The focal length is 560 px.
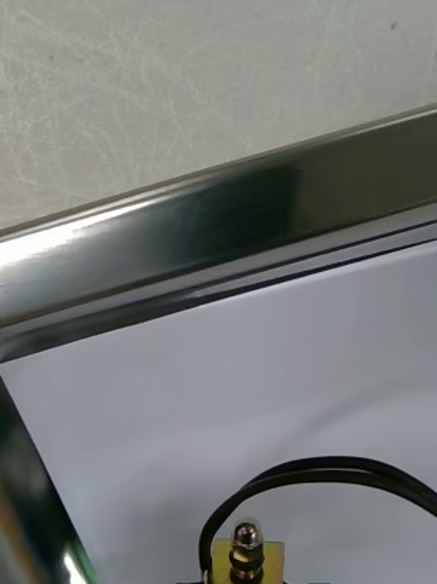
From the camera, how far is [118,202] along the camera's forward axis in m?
0.074

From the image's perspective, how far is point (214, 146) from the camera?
4.01 inches

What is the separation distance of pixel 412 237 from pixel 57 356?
0.069 metres

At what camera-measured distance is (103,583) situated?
0.381ft

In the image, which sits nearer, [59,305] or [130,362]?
[59,305]

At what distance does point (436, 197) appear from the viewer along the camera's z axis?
7.3 centimetres

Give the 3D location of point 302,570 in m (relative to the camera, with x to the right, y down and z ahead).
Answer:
(0.018, 0.061, 0.116)

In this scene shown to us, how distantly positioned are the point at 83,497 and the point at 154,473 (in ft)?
0.051

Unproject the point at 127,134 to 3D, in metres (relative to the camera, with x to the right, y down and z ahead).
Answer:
(-0.016, -0.027, 0.102)

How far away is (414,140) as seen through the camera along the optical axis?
0.071 meters

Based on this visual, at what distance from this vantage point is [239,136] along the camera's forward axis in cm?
10.2

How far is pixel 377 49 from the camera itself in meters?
0.099

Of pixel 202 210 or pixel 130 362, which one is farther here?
pixel 130 362

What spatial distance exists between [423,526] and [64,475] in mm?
76

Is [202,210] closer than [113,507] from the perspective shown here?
Yes

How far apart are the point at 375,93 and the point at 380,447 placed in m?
0.068

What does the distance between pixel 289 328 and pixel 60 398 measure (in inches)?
1.80

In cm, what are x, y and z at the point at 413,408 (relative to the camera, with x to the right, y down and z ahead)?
(3.9, 2.3, 11.0)

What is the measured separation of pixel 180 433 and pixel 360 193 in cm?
6.1

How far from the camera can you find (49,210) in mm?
104

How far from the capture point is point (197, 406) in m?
0.108
